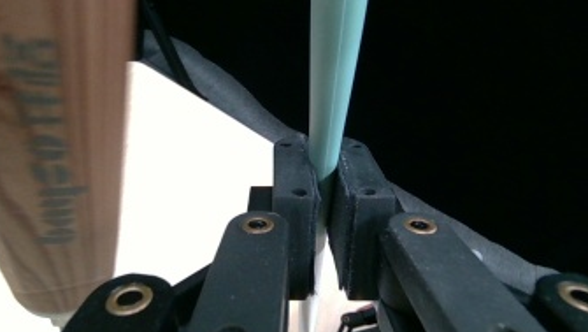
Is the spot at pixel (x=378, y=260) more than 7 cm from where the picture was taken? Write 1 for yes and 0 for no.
1
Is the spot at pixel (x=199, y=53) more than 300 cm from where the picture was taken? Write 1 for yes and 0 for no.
0
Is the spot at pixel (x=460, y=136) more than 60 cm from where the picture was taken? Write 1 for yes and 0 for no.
1
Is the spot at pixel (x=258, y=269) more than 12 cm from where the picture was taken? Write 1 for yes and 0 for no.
0
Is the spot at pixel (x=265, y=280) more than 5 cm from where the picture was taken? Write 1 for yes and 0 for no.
1
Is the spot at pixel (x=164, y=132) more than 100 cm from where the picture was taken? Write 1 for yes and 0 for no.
0
